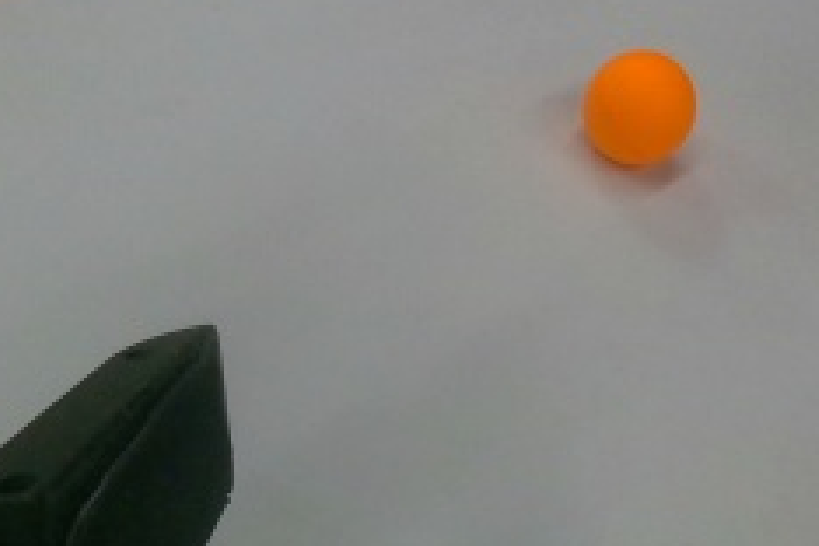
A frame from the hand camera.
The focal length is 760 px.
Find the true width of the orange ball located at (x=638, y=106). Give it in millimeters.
Close to 38 mm.
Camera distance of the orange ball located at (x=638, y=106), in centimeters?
It's about 25.8 cm away.
